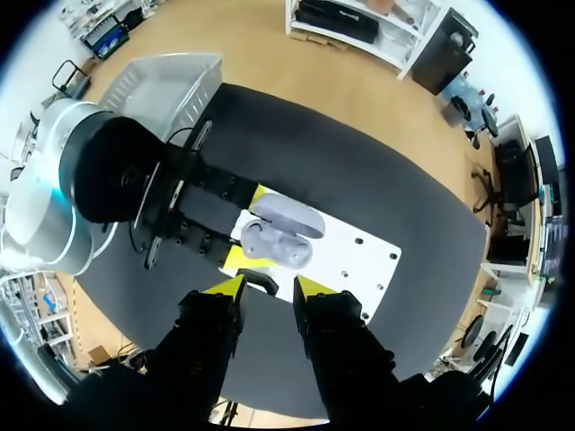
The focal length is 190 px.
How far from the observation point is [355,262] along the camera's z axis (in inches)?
11.63

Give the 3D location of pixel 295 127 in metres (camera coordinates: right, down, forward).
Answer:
(0.035, -0.154, 0.331)

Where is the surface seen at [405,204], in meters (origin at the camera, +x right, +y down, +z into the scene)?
(0.253, -0.010, 0.312)

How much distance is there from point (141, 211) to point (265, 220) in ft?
0.31

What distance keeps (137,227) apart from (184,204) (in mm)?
209

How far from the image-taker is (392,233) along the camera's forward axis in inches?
12.06

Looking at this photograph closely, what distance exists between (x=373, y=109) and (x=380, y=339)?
1411mm

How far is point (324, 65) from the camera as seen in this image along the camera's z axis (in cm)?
118.3

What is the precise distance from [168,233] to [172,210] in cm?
1.8

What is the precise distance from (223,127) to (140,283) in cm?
35.9

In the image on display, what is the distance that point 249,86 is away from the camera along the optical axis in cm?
116.2

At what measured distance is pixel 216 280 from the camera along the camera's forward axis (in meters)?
0.30

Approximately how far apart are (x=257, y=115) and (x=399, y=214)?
333 millimetres

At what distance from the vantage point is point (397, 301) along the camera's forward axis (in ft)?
0.95

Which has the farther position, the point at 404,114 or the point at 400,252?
the point at 404,114

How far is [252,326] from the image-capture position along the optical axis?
292 mm

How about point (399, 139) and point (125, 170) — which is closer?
point (125, 170)

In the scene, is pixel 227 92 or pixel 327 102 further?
pixel 327 102

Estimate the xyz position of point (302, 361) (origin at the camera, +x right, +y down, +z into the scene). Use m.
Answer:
(0.050, 0.297, 0.281)

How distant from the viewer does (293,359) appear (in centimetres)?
28.2

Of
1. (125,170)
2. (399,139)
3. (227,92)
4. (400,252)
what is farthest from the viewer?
(399,139)

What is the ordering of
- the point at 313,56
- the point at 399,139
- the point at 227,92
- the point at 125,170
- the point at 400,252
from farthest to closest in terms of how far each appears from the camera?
1. the point at 313,56
2. the point at 399,139
3. the point at 227,92
4. the point at 400,252
5. the point at 125,170

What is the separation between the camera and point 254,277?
0.28 m
